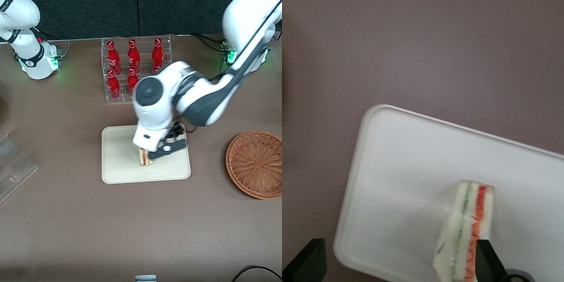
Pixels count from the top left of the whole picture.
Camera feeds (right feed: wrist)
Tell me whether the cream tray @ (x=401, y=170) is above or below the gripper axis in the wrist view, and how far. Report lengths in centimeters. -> 0.1 centimetres up.
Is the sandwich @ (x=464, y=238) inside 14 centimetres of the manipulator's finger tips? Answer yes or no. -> No.
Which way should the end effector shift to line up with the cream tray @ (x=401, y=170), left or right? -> Left.
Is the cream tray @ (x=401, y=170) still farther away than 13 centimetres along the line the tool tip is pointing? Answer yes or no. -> Yes.
